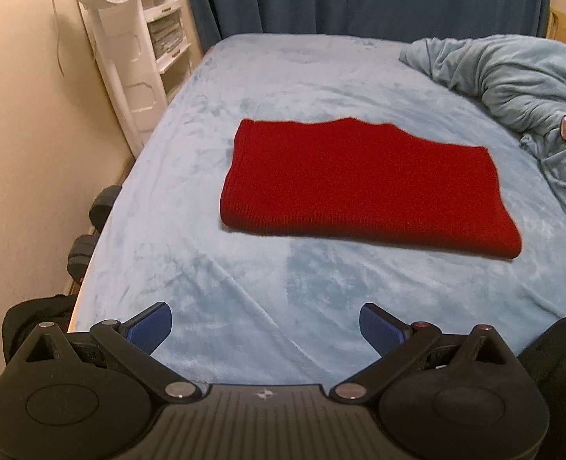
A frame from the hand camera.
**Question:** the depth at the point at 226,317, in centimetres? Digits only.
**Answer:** 33.1

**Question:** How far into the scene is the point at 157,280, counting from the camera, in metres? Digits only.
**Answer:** 0.368

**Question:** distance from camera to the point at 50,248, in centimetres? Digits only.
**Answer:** 71.5

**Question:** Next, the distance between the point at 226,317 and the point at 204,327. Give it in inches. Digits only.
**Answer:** 1.2

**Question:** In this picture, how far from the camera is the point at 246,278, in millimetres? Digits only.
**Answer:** 369

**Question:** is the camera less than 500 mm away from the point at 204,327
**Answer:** Yes

